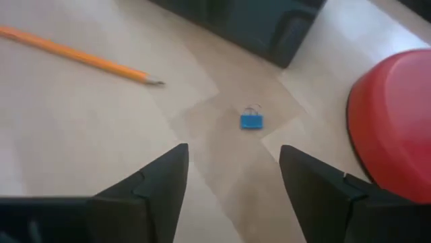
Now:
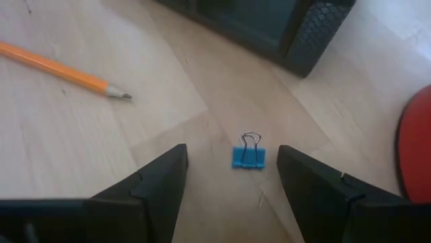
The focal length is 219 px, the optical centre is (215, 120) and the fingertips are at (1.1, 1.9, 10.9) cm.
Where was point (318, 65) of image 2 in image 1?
[294, 60]
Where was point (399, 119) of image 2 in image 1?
[349, 95]
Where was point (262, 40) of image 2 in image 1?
[255, 42]
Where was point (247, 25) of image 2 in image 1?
[243, 32]
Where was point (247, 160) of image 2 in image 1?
[250, 123]
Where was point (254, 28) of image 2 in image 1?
[248, 34]
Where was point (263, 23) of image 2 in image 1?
[255, 30]
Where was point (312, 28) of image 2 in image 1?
[290, 34]
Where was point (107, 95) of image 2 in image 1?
[145, 82]
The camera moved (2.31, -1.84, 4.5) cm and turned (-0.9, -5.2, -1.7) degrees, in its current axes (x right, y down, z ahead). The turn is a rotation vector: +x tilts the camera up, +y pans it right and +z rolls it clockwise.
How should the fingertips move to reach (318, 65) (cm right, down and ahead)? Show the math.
Match in image 1: (294, 60)
Lens distortion: small
Without the rotation = (294, 60) rotated by (0.9, 5.2, 1.7) degrees = (320, 57)
Disparity in y = 57 − 65 = -8 px, too small to triangulate
Depth ≈ 13.3 cm
Right of the camera = (x − centre x) × depth / focal length = (318 − 215) × 13.3 / 219 = 6.3 cm
Down from the camera = (y − centre y) × depth / focal length = (65 − 120) × 13.3 / 219 = -3.3 cm
From the fingertips = (right, down, depth) − fingertips = (6.3, -3.3, 13.3) − (1.1, 1.9, 10.9) = (5.2, -5.2, 2.4) cm
Between the fingers? no
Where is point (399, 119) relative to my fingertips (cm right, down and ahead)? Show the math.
Match in image 1: (349, 95)
Lens distortion: small
Without the rotation = (349, 95) rotated by (0.9, 5.2, 1.7) degrees = (379, 94)
Disparity in y = 94 − 119 = -25 px
Pixels from centre = 94 − 120 = -26 px
Depth = (focal length × move down − pixels from centre × move ahead) / disparity = (219 × (-1.84) − (-26) × 4.5) / (-25) = (-402.96 − (-117)) / (-25) = -285.96 / (-25) = 11.4 cm
Right of the camera ≈ 9.8 cm
Down from the camera ≈ 0.0 cm
From the fingertips = (right, down, depth) − fingertips = (9.8, 0.0, 11.4) − (1.1, 1.9, 10.9) = (8.7, -1.9, 0.5) cm
Between the fingers? no
